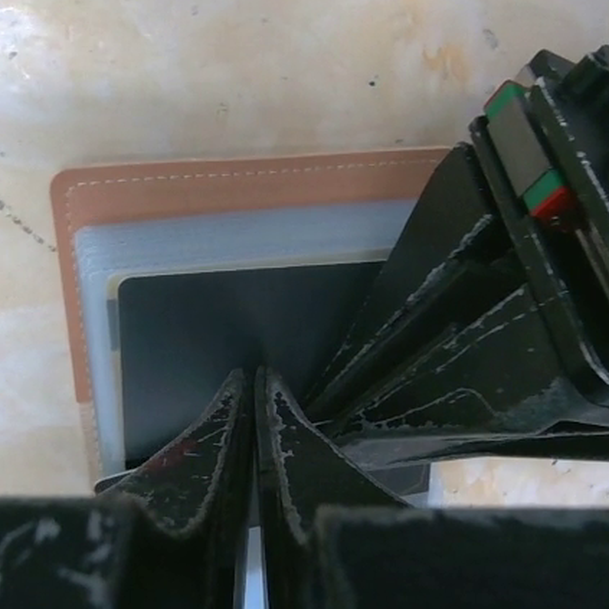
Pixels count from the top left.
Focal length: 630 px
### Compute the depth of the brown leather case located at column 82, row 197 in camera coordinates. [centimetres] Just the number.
13.6

